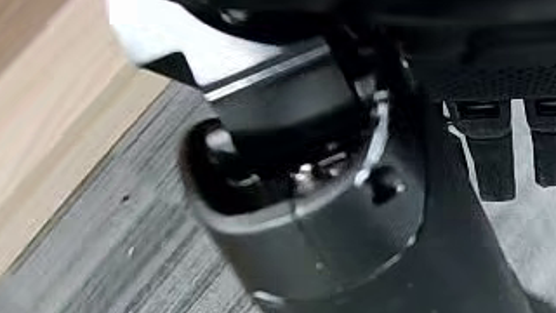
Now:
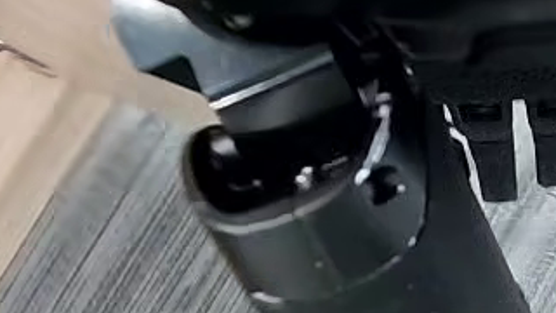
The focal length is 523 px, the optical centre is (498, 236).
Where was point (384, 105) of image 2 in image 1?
on the gripper
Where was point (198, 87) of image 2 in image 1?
on the gripper
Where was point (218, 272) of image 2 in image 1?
hidden
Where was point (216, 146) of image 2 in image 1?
on the gripper
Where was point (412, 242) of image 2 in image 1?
on the gripper
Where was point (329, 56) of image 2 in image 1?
on the gripper
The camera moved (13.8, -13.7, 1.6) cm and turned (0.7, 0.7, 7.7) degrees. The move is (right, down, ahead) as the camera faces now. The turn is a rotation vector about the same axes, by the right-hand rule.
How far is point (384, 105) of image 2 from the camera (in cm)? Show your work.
Same point in image 1: it moves with the camera, so can't triangulate
Estimated depth: about 6.9 cm
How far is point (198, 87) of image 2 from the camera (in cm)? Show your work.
Same point in image 1: it moves with the camera, so can't triangulate
Estimated depth: about 6.5 cm
